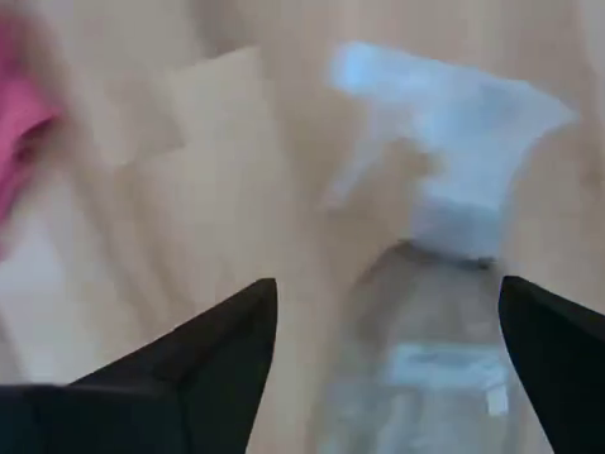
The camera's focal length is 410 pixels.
In the left-right direction, how far is the cloth at [0, 110] from the fingers?
A. left by 6.5 inches
B. right by 6.5 inches
Answer: A
How far must I push the gripper forward so the fingertips line up with the cloth at [0, 110]?
A. 6.4 inches
B. 1.0 inches
C. 3.4 inches
D. 1.8 inches
Answer: C
In the wrist camera image, does the gripper need to move up or down to point straight at the cloth at [0, 110]?
A. down
B. up
Answer: B
